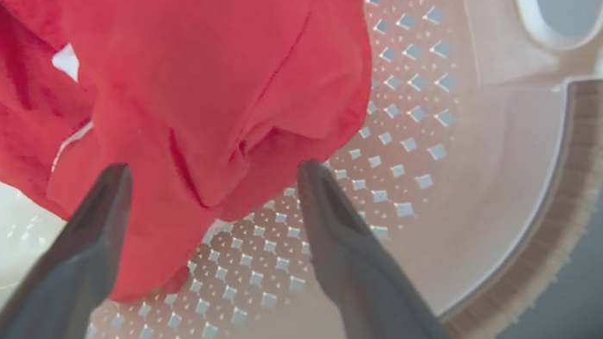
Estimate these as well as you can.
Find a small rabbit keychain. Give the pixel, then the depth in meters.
Not in view.
What's the distance from my viewpoint to the spot at [459, 326]?
0.138 meters.
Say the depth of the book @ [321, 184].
No book in this image.
Find the basket. Give the pixel, then the depth in meters.
[452, 111], 0.187 meters
